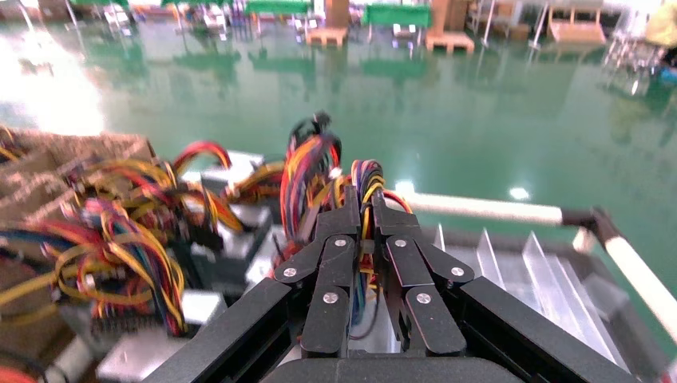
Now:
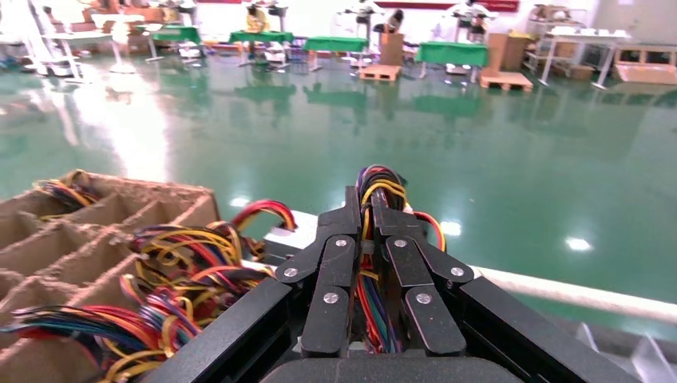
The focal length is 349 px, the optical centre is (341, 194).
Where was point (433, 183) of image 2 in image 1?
[382, 143]
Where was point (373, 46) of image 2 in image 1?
[318, 9]
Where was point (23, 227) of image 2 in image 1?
out of view
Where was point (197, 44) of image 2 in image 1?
[125, 8]
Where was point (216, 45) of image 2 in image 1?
[148, 11]
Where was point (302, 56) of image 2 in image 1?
[244, 20]
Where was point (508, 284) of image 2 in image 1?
[428, 205]
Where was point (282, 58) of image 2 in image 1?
[222, 23]
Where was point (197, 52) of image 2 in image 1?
[126, 17]
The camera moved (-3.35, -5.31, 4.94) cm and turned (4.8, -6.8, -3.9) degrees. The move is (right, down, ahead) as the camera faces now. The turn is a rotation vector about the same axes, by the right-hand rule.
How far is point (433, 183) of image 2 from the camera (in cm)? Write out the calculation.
In image 1: (382, 143)
Lens distortion: small
Without the rotation = (382, 143) rotated by (-4.8, 6.8, 3.9) degrees = (427, 176)
Parallax in y = 176 − 183 = -7 px, too small to triangulate
Depth ≈ 279.7 cm
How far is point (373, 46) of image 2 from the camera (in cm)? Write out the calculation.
In image 1: (318, 9)
Lens distortion: small
Without the rotation = (318, 9) rotated by (-4.8, 6.8, 3.9) degrees = (371, 45)
Parallax in x = 371 − 373 = -2 px, too small to triangulate
Depth ≈ 689.7 cm
